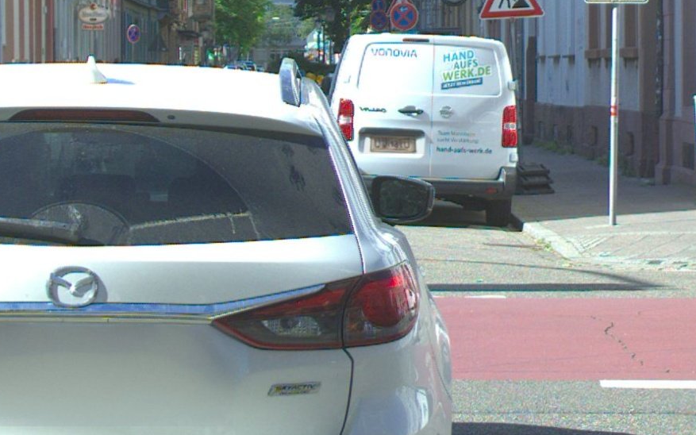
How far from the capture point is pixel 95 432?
6005 mm

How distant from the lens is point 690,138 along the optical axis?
33.1 meters

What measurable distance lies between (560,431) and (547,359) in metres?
2.36

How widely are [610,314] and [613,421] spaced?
4074 millimetres

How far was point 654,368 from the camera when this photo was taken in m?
12.8

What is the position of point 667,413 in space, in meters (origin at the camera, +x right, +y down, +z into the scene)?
(1.32, 0.81, 11.30)

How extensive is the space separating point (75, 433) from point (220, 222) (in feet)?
1.83

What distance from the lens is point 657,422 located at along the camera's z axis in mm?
11012

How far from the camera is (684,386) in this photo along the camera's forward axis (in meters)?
12.1

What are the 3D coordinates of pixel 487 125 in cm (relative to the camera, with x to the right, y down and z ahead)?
(136, -89, 2648)

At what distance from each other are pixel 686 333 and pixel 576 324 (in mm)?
685

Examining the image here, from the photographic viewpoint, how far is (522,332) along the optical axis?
14263 mm

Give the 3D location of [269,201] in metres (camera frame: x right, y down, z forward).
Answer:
(-0.19, -0.04, 6.41)

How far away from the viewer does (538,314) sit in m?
15.1

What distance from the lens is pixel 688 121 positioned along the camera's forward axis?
33098 millimetres

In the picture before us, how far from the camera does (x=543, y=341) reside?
45.4 feet
